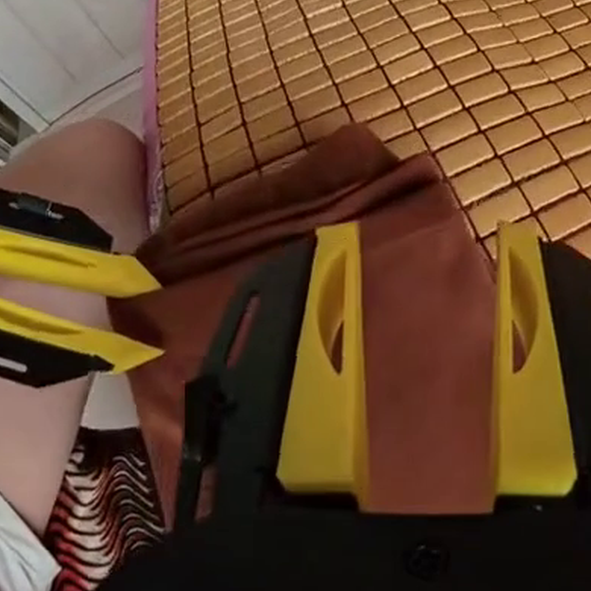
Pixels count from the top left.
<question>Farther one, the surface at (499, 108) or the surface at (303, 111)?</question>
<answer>the surface at (303, 111)</answer>
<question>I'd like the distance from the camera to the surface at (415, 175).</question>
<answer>10.7 inches</answer>
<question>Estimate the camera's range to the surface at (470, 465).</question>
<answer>8.8 inches</answer>
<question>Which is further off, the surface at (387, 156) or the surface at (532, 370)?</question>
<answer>the surface at (387, 156)</answer>
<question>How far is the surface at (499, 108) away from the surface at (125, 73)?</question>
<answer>55.9 inches</answer>
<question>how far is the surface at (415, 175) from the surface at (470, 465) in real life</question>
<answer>7.5 inches</answer>
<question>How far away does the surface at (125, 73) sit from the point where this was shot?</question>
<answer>51.9 inches</answer>
